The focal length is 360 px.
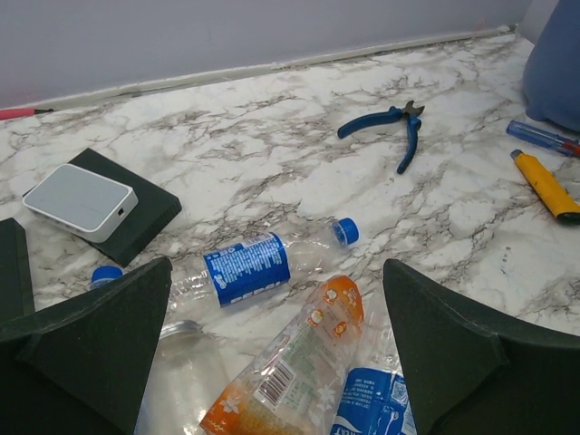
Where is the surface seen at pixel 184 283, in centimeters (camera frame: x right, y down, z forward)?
(-12.0, 6.8, 39.1)

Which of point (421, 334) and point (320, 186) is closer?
point (421, 334)

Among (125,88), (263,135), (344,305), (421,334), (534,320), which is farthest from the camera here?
(125,88)

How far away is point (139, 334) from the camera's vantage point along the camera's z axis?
117 millimetres

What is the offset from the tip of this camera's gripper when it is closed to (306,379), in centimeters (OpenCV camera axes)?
(1.8, 10.6, 13.2)

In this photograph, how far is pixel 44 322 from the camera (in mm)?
82

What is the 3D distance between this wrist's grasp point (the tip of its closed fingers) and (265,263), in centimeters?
20.2

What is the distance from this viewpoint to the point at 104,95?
22.80 inches

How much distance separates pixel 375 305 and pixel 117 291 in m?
0.321

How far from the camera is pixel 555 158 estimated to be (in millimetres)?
526

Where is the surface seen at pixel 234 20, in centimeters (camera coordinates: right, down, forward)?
(-9.6, -32.9, 57.4)

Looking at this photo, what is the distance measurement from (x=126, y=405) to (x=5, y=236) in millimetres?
387

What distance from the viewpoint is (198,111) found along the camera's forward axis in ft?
1.832

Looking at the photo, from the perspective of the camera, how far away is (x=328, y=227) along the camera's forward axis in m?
0.435

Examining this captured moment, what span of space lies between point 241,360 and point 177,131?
1.142 ft

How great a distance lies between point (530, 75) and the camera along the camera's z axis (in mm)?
562

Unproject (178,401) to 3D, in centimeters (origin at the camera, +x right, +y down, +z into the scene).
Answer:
(-10.6, 16.5, 32.4)

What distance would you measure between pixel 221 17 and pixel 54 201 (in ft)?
1.255

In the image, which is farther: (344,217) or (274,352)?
(344,217)

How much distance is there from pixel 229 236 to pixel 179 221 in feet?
0.218

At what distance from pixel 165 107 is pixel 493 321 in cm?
57.6

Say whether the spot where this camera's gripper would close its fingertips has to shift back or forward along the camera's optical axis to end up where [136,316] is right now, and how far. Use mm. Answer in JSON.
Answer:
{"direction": "back", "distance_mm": 34}

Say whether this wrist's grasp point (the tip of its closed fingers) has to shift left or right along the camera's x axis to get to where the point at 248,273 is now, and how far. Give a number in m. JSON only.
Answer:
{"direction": "left", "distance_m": 0.036}

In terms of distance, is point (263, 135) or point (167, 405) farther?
point (263, 135)

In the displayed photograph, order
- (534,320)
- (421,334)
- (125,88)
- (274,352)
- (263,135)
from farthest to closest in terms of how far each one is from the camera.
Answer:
(125,88), (263,135), (534,320), (274,352), (421,334)

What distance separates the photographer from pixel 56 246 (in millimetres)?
411

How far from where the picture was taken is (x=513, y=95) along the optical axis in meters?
0.611
